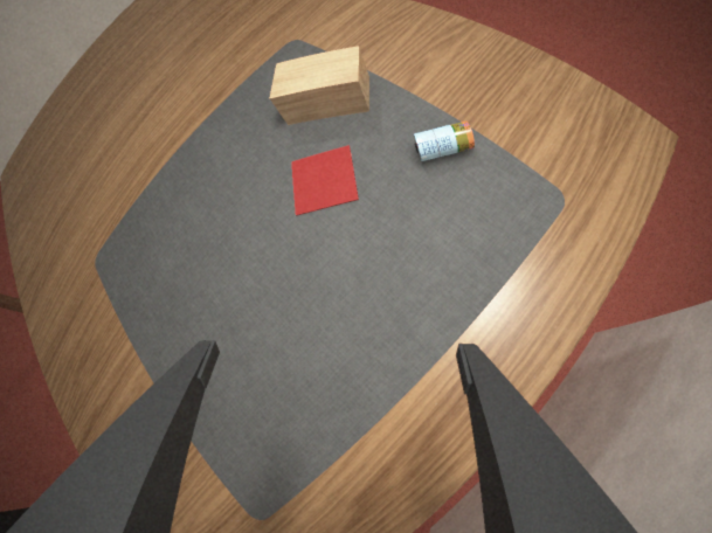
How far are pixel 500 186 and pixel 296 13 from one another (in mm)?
391

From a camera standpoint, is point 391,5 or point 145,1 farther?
point 145,1

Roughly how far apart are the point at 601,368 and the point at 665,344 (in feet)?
0.818

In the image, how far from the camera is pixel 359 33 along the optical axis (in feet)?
1.267

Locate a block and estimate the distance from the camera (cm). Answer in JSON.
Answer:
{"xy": [322, 85], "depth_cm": 31.2}

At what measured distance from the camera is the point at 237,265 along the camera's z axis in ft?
1.109

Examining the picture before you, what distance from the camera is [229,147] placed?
1.257 feet

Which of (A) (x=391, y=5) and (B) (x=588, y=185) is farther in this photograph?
(A) (x=391, y=5)

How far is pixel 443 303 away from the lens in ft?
0.923

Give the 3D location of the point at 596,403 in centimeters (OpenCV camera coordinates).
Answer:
(49.8, 28.3, 59.5)

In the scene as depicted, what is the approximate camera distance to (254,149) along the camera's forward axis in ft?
1.222

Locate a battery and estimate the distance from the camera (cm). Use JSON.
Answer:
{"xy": [444, 140], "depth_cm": 29.2}

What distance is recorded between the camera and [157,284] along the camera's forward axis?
0.360m

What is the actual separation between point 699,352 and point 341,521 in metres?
0.535

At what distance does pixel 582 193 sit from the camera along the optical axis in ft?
0.895

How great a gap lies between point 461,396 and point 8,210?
0.960 metres

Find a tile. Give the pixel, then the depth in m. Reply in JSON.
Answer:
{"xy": [324, 180], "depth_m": 0.336}

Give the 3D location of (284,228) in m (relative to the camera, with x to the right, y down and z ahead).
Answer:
(-0.067, -0.036, 0.335)

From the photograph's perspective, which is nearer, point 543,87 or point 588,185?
point 588,185

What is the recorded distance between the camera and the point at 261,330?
314 millimetres
